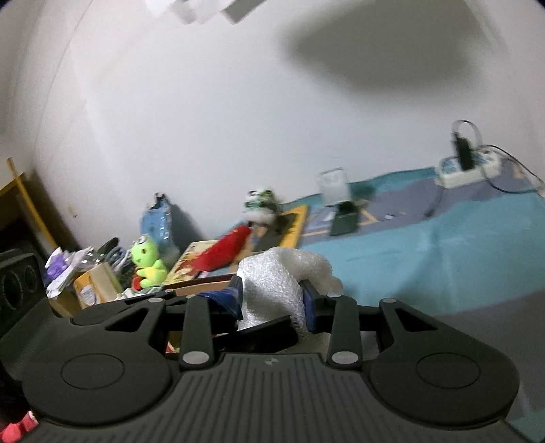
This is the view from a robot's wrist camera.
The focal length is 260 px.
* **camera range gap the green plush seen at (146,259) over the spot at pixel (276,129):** 13 cm
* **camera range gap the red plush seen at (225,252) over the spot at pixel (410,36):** 30 cm
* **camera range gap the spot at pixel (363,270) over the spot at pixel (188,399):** 37 cm
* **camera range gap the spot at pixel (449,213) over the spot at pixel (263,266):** 24 cm
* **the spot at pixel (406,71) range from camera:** 42 cm
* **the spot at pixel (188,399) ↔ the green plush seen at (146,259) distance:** 81 cm
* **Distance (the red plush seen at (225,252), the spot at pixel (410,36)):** 70 cm
